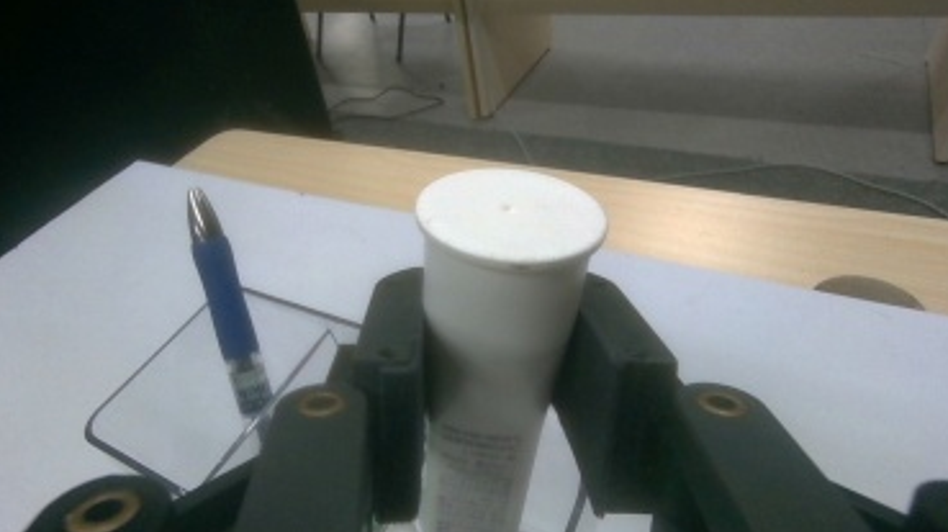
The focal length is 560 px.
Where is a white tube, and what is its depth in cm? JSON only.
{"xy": [512, 224], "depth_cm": 7.8}
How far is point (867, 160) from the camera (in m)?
1.41
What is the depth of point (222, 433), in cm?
18.2
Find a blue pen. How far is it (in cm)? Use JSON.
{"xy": [211, 255], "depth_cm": 17.1}
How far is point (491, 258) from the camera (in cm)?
7.2
